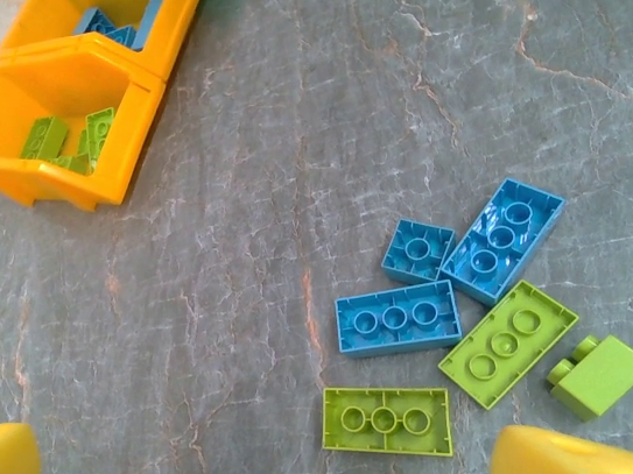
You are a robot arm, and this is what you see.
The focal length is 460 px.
**Suppose the blue lego at <515, 221> was the goal and the gripper had been traveling to the left as the camera sees it. Has it stopped short or overshot?**
overshot

**If the blue lego at <515, 221> and the small blue brick at <420, 248> traded places in a tray, with the small blue brick at <420, 248> moving to where the blue lego at <515, 221> is, which way in the image would the small blue brick at <420, 248> move, left or right?**
right

